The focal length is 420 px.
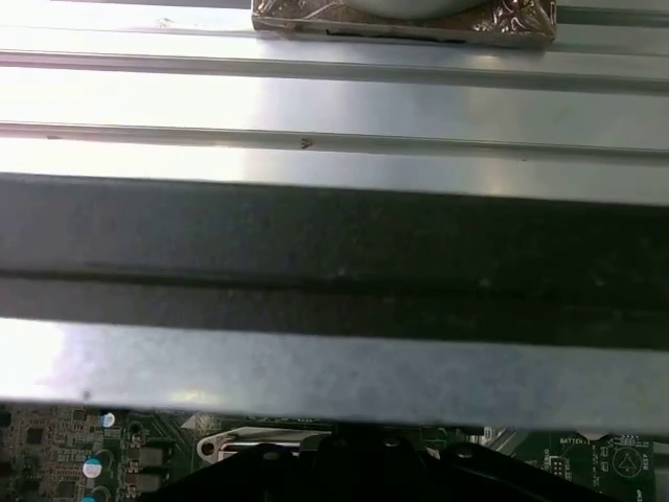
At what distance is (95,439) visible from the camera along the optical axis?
0.576ft

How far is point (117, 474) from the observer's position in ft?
0.569

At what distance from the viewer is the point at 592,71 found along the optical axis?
22.4 cm

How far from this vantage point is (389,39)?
223mm

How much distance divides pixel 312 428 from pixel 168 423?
6.1cm

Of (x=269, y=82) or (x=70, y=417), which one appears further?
(x=269, y=82)

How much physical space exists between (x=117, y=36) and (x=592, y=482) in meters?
0.317

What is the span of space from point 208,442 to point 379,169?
0.499ft

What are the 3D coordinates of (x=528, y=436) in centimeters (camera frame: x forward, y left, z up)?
(17.5, -8.4, -7.7)

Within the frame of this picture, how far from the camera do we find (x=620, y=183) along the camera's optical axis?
0.707ft

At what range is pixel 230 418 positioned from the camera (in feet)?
0.577

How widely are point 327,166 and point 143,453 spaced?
15.6cm

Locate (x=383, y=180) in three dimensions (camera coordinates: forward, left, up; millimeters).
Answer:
(215, -26, 39)

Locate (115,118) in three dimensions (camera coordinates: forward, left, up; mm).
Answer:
(217, 114, 72)

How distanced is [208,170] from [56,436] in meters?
0.138

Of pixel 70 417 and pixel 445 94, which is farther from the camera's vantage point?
pixel 445 94

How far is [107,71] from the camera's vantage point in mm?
221

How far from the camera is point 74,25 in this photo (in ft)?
0.732

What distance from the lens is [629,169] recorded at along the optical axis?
8.58 inches
